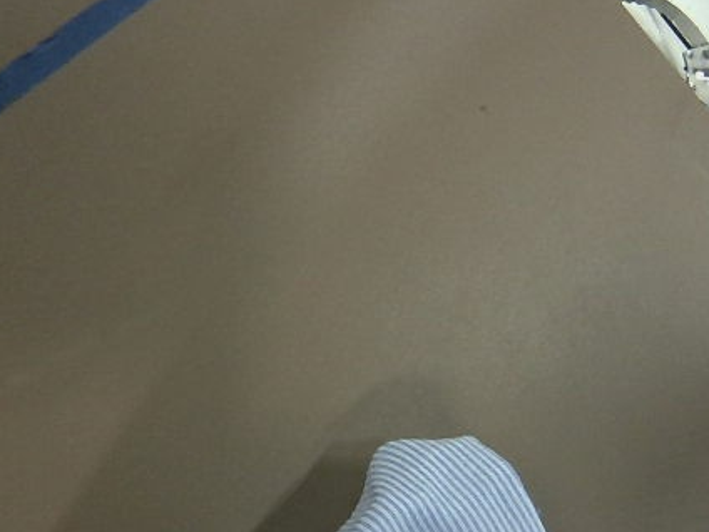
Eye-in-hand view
The image puts the spot at pixel (688, 496) at a depth of 33.0 cm.
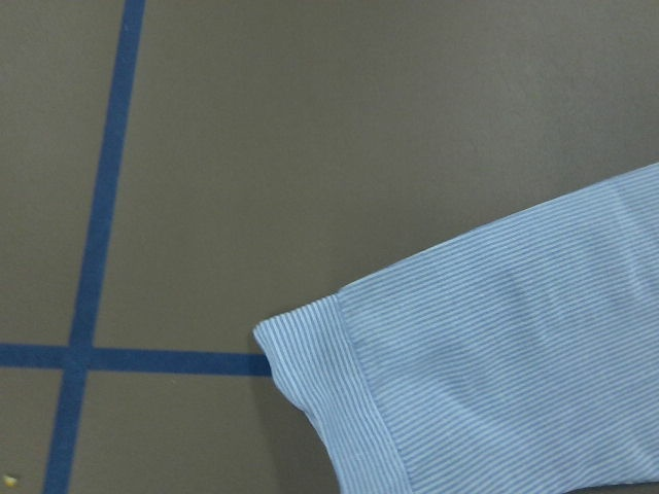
The image puts the spot at pixel (436, 416) at a depth of 21.9 cm.
